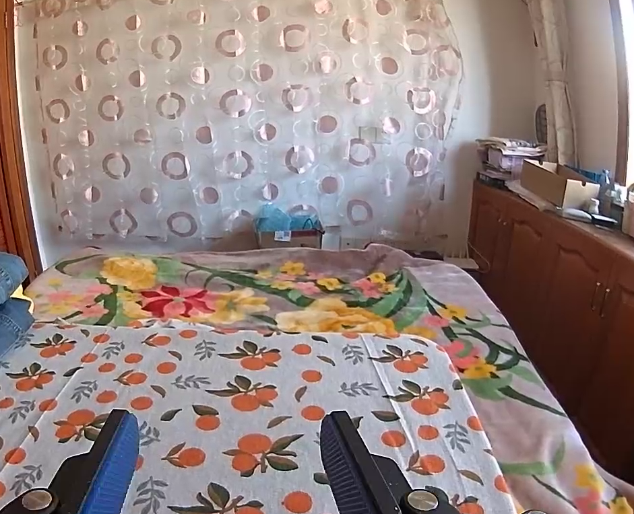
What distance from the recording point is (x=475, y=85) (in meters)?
2.027

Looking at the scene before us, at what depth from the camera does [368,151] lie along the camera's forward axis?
6.842 feet

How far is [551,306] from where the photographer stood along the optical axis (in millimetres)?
1483

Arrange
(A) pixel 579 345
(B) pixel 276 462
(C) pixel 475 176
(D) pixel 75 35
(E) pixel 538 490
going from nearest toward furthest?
(B) pixel 276 462, (E) pixel 538 490, (A) pixel 579 345, (D) pixel 75 35, (C) pixel 475 176

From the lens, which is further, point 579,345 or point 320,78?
point 320,78

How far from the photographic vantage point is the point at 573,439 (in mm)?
685

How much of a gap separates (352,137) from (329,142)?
0.396 ft

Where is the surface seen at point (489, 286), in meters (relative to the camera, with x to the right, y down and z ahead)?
(0.887, 0.124, 2.000)

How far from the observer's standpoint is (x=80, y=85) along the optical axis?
178.9cm

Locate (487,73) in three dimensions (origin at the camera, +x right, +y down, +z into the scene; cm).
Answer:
(97.5, -101.6, 201.0)

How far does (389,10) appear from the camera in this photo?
6.104ft

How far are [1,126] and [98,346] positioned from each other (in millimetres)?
1103

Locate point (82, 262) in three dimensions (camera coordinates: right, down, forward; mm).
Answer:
(-796, 0, 1268)

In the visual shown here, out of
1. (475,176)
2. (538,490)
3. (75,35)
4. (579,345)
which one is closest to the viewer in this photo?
(538,490)

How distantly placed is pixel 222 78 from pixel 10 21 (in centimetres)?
113.2

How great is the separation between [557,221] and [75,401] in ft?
5.535

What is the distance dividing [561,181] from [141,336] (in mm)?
1671

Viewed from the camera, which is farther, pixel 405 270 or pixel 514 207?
pixel 514 207

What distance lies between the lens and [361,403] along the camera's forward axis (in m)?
0.375

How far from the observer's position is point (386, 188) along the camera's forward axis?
2.142 meters

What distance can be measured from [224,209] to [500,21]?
1917 mm

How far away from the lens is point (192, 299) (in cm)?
114.6

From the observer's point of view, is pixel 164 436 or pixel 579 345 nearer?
pixel 164 436
